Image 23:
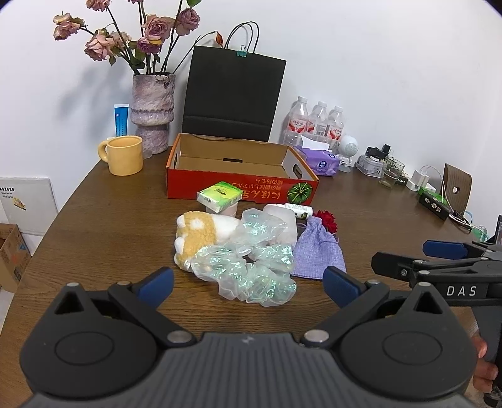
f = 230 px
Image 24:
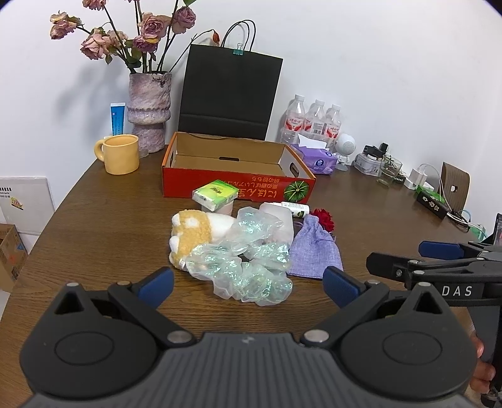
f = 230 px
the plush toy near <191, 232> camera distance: 32.1 cm.
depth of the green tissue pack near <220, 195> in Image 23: 38.6 cm.
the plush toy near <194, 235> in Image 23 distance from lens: 32.1 cm.
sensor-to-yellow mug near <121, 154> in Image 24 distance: 48.8 cm.
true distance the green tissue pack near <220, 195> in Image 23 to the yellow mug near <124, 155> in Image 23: 29.3 cm.
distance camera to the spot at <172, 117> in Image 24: 68.6 cm.
